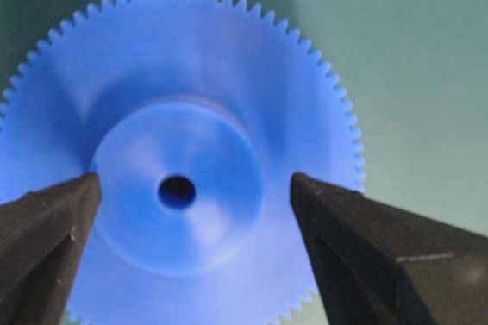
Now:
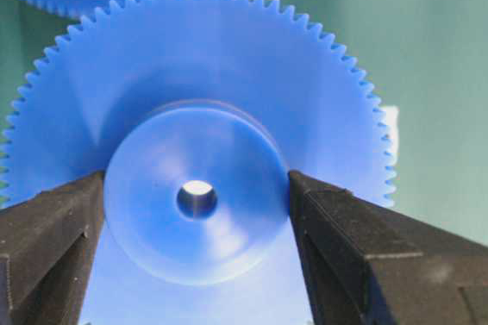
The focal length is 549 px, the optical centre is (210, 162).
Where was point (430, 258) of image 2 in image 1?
on the gripper
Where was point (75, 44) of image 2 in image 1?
moved
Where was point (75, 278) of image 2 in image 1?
moved
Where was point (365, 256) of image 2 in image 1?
on the gripper
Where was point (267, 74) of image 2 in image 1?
out of view
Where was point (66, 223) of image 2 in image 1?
on the gripper
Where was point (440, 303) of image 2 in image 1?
on the gripper
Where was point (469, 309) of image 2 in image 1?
on the gripper
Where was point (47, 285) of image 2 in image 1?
on the gripper
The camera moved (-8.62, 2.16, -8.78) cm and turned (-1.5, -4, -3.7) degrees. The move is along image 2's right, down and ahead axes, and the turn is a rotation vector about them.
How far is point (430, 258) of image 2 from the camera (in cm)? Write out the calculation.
Match in image 1: it moves with the camera, so can't triangulate
Estimated depth ≈ 9.6 cm
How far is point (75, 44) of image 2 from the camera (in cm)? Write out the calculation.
Match in image 1: it moved, so can't triangulate
Estimated depth ≈ 15.7 cm
